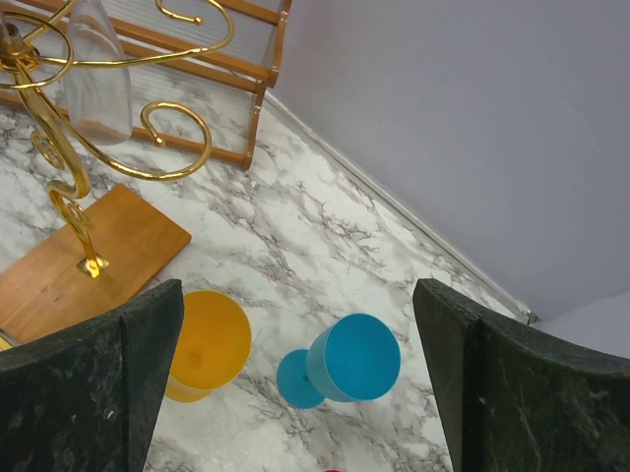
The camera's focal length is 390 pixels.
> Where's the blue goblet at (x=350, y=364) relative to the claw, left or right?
right
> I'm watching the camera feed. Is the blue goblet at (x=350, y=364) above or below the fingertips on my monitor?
below
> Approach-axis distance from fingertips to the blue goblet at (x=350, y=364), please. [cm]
9.0 centimetres
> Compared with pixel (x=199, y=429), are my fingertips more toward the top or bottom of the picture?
top
